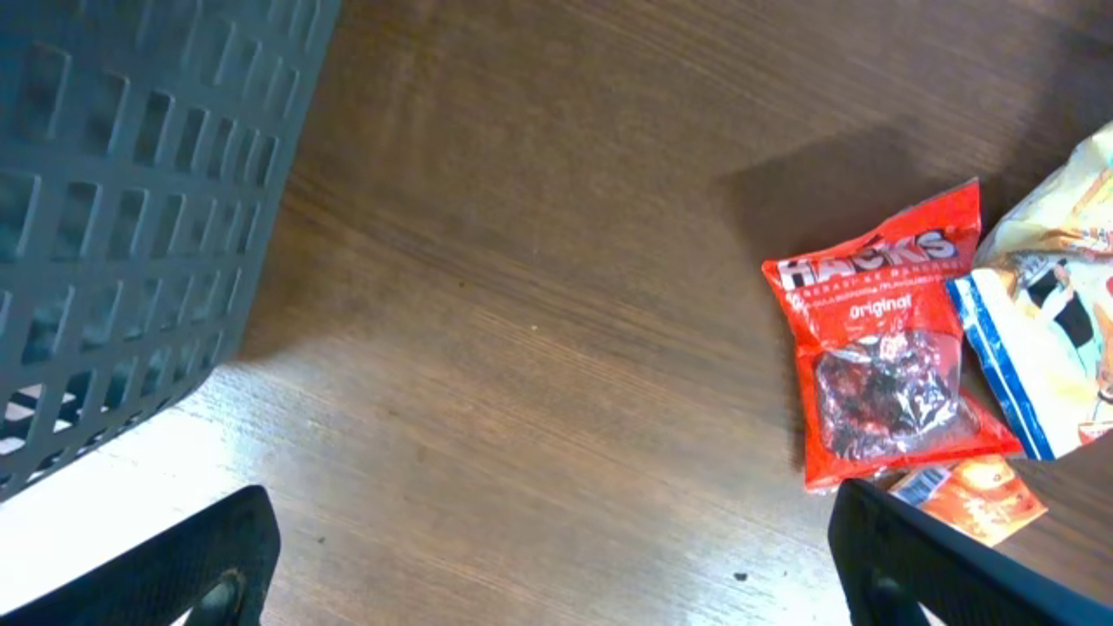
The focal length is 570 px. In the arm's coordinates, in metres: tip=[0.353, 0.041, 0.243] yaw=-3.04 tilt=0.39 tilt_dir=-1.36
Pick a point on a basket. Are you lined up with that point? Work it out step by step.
Basket: at (141, 192)
Spot straight below the gripper: (575, 340)
Error right in the image ≈ -0.164 m
Error up in the image ≈ 0.069 m
Image right, in the arm's axes = (cos(yaw), sin(yaw)) = (cos(-3.04), sin(-3.04)) = (-0.995, -0.101)
Image up, in the arm's axes = (-sin(yaw), cos(yaw)) = (0.101, -0.995)
Move = error right × image right + error up × image up = -0.164 × (-0.995, -0.101) + 0.069 × (0.101, -0.995) = (0.170, -0.052) m
Target = tip + move = (0.353, 0.041) + (0.170, -0.052) = (0.523, -0.011) m
Length of the move = √(0.170² + (-0.052)²) = 0.178 m
Lined up (within 0.02 m)? 0.178 ≥ 0.02, so no
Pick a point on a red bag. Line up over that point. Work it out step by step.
Red bag: at (879, 348)
Spot straight below the gripper: (575, 340)
Error right in the image ≈ 0.164 m
Error up in the image ≈ 0.002 m
Image right, in the arm's axes = (cos(yaw), sin(yaw)) = (cos(-3.04), sin(-3.04)) = (-0.995, -0.101)
Image up, in the arm's axes = (-sin(yaw), cos(yaw)) = (0.101, -0.995)
Move = error right × image right + error up × image up = 0.164 × (-0.995, -0.101) + 0.002 × (0.101, -0.995) = (-0.163, -0.019) m
Target = tip + move = (0.353, 0.041) + (-0.163, -0.019) = (0.190, 0.022) m
Length of the move = √((-0.163)² + (-0.019)²) = 0.164 m
Lined up before moving (within 0.02 m)? 0.164 ≥ 0.02, so no
